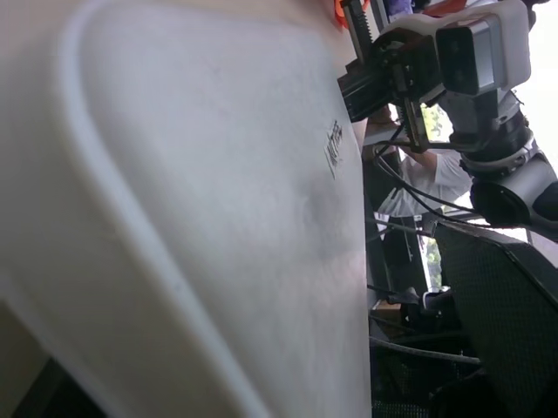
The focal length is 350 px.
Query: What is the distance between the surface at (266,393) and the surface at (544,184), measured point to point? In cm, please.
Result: roughly 35.7 cm
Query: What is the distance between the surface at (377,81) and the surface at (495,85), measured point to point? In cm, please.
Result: roughly 7.6 cm
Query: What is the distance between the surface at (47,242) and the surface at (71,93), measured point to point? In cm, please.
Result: roughly 3.8 cm
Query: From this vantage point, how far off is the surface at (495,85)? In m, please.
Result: About 0.187 m.
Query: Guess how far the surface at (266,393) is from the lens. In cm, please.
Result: It's about 7.1 cm away.
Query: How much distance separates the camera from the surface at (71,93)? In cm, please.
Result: 7.5 cm.
